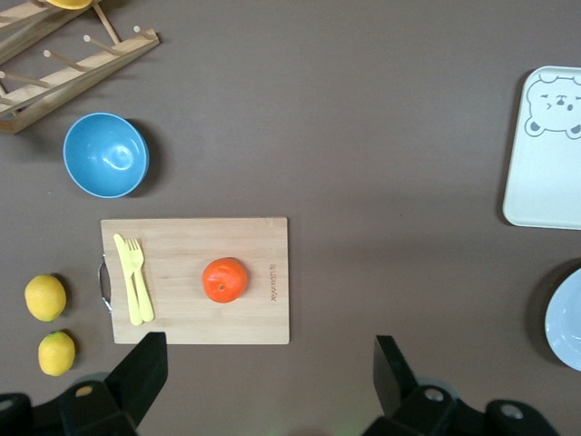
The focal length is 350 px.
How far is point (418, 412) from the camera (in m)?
0.097
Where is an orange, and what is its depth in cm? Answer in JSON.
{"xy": [224, 276], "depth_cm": 57.3}
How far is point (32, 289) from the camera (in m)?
0.609
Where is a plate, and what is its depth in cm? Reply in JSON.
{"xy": [543, 182], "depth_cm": 60.4}
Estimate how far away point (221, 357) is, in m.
0.671
